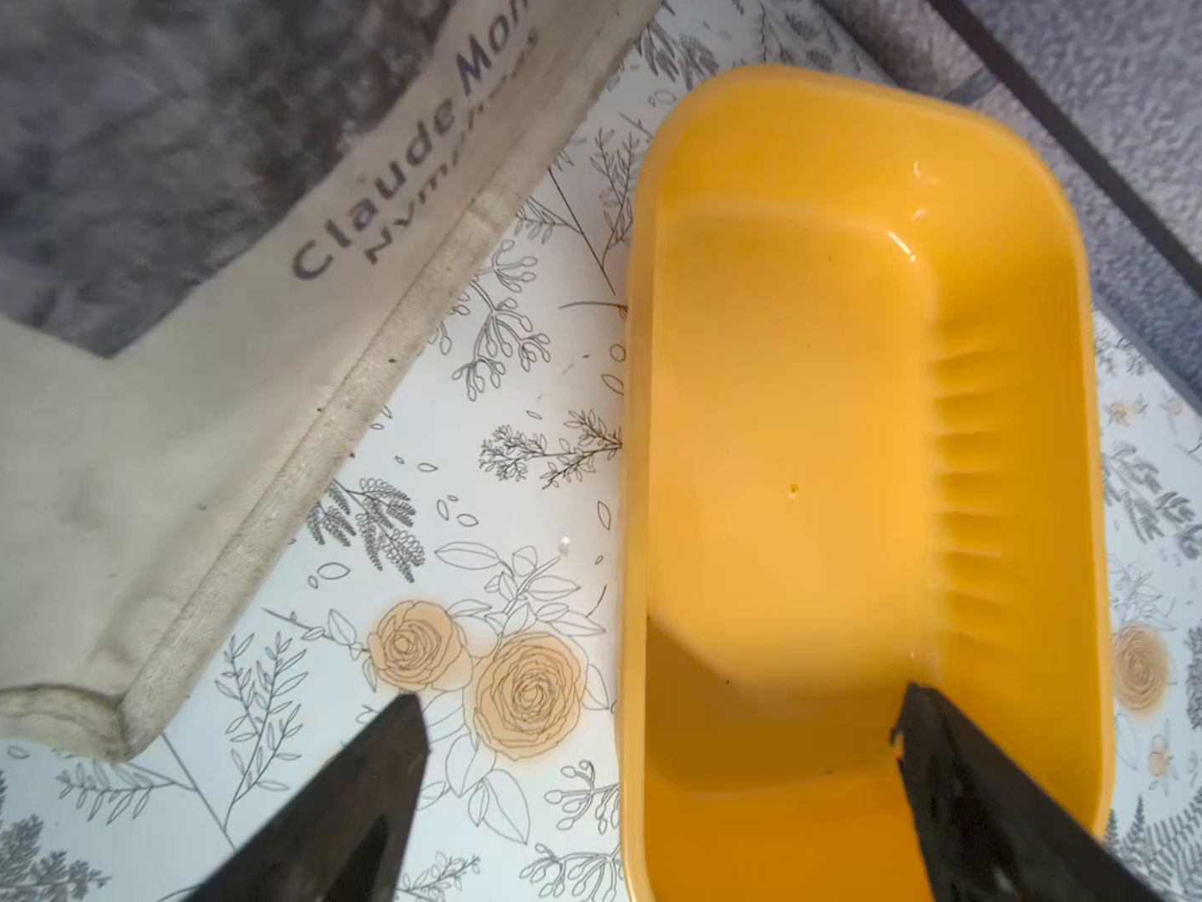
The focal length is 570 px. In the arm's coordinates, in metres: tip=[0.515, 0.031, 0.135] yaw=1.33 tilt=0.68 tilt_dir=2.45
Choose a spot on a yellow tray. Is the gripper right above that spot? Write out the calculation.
Yellow tray: pixel (850, 415)
Spot straight below the gripper: (552, 586)
Gap right in the image ≈ 0.127 m
Gap up in the image ≈ 0.060 m
Image right, in the arm's axes = (cos(yaw), sin(yaw)) = (cos(1.33), sin(1.33)) = (0.238, 0.971)
Image up, in the arm's axes = (-sin(yaw), cos(yaw)) = (-0.971, 0.238)
Move = gap right × image right + gap up × image up = 0.127 × (0.238, 0.971) + 0.060 × (-0.971, 0.238) = (-0.028, 0.138) m
Goal = tip + move = (0.515, 0.031) + (-0.028, 0.138) = (0.487, 0.169) m
Distance to move = √((-0.028)² + 0.138²) = 0.141 m
Lined up (within 0.02 m)? 0.141 ≥ 0.02, so no
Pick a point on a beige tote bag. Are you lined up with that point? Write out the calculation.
Beige tote bag: pixel (105, 415)
Spot straight below the gripper: (552, 586)
Gap right in the image ≈ -0.096 m
Gap up in the image ≈ 0.048 m
Image right, in the arm's axes = (cos(yaw), sin(yaw)) = (cos(1.33), sin(1.33)) = (0.238, 0.971)
Image up, in the arm's axes = (-sin(yaw), cos(yaw)) = (-0.971, 0.238)
Move = gap right × image right + gap up × image up = -0.096 × (0.238, 0.971) + 0.048 × (-0.971, 0.238) = (-0.069, -0.082) m
Goal = tip + move = (0.515, 0.031) + (-0.069, -0.082) = (0.446, -0.051) m
Distance to move = √((-0.069)² + (-0.082)²) = 0.107 m
Lined up (within 0.02 m)? 0.107 ≥ 0.02, so no
